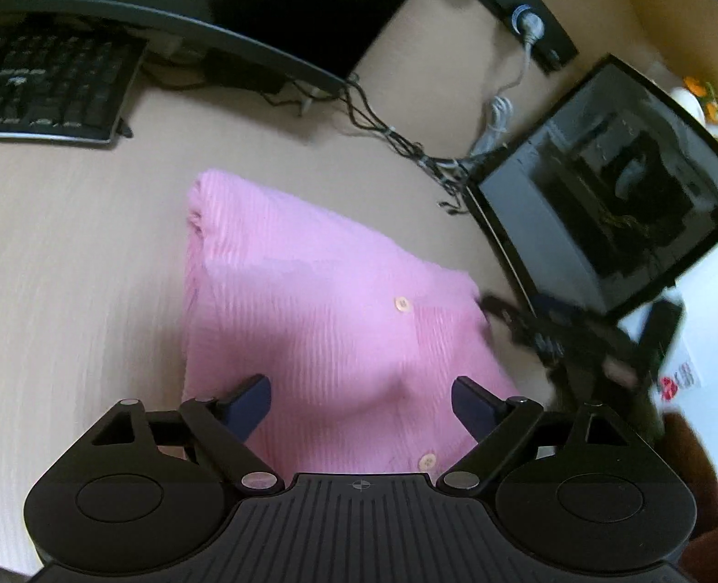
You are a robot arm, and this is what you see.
**Distance of point <242, 35> from the lens? Report lengths in cm.**
20.7 centimetres

**Any idea how far point <112, 242> is from point <604, 312>? Report lengths in cm.**
52.1 centimetres

**Which is nearer in depth, point <112, 242> or point <401, 486>?**
point <401, 486>

